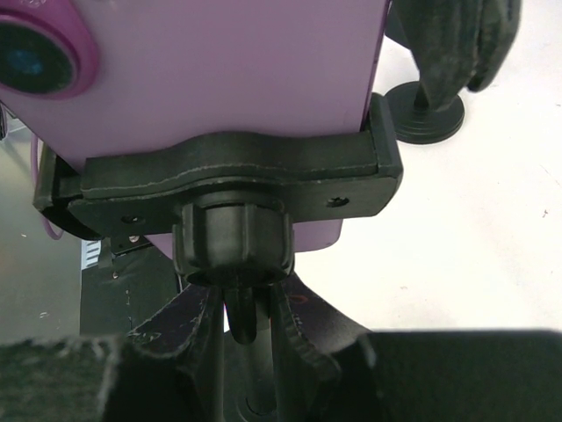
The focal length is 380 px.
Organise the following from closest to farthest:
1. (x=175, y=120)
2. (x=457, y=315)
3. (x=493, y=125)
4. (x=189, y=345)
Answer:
1. (x=189, y=345)
2. (x=175, y=120)
3. (x=457, y=315)
4. (x=493, y=125)

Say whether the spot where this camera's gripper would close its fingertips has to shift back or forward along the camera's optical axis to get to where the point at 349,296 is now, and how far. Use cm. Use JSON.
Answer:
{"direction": "forward", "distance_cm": 26.8}

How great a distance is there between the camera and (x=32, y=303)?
46.1cm

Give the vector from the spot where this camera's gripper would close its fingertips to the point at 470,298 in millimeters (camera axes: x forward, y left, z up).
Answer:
(252, -206, -70)

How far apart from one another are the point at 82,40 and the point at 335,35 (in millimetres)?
45

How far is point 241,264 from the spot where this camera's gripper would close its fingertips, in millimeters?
63

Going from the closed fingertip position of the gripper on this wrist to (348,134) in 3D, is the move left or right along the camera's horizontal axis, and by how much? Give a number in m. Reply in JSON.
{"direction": "right", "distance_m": 0.029}

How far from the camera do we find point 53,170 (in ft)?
0.299

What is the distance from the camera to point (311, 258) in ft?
1.465

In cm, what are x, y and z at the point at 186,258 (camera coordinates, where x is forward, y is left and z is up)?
(8.9, 2.3, -1.1)

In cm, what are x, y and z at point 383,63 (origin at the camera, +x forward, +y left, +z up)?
(61.9, -16.2, 23.5)

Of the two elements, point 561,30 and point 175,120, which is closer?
point 175,120

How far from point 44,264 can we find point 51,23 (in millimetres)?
532

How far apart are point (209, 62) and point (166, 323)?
5.4cm

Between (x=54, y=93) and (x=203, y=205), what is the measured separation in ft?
0.125

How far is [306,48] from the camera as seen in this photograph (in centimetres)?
7.2

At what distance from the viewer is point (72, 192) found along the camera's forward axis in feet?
0.301

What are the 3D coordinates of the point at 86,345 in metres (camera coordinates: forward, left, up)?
(0.033, 0.018, -0.012)

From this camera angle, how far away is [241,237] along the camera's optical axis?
0.283ft

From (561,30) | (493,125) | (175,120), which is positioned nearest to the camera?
(175,120)

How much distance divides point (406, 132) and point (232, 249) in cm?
48.6

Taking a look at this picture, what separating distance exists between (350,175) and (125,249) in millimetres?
445

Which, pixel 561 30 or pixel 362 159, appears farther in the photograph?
pixel 561 30

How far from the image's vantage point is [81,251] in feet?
1.630

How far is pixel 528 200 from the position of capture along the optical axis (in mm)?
456

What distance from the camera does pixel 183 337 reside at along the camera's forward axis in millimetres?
70

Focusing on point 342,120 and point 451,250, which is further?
point 451,250
